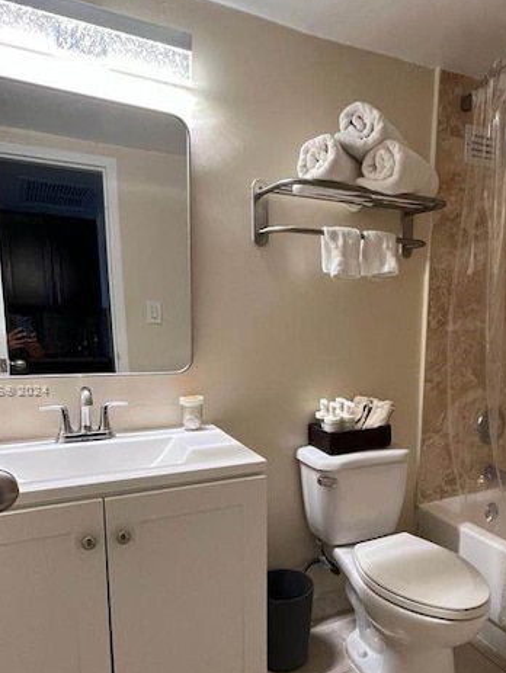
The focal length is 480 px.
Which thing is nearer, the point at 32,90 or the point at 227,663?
the point at 227,663

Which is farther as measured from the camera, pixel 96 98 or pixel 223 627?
pixel 96 98

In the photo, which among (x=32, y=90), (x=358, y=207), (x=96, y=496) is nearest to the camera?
(x=96, y=496)

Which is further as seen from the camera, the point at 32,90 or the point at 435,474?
the point at 435,474

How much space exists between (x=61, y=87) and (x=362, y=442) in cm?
144

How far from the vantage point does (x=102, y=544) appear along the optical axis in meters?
1.10

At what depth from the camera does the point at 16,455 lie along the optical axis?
54.4 inches

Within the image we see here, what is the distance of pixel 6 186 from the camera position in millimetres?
1492

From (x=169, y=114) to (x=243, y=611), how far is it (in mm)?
1484

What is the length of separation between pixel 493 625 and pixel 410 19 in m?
2.16

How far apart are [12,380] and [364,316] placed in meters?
1.22

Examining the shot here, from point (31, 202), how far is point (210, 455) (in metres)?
0.88

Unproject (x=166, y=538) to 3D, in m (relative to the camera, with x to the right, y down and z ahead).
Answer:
(-0.20, 0.49, 1.15)

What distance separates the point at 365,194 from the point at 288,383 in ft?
2.33

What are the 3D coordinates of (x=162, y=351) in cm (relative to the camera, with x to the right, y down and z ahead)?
(-28, 6, 162)

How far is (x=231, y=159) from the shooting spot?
1.70 metres

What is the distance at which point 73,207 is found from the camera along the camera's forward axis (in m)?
1.55

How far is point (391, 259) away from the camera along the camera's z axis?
5.49ft

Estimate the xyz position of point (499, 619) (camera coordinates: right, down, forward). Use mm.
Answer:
(889, 1023, 1522)

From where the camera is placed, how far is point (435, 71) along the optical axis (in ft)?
6.37

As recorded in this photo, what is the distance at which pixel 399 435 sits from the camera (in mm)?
1963

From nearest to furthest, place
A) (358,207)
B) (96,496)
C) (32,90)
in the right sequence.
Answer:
1. (96,496)
2. (32,90)
3. (358,207)

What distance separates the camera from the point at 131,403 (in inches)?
62.8
